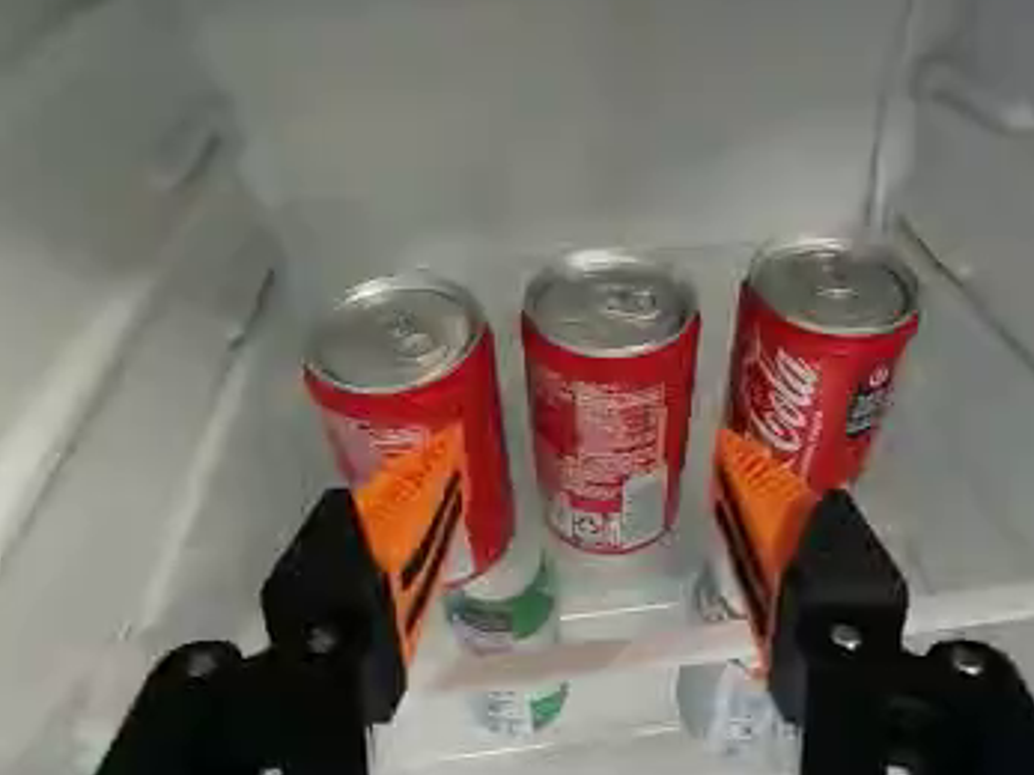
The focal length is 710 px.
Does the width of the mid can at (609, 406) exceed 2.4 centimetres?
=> yes
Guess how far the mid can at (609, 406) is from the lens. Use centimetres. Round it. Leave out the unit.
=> 22
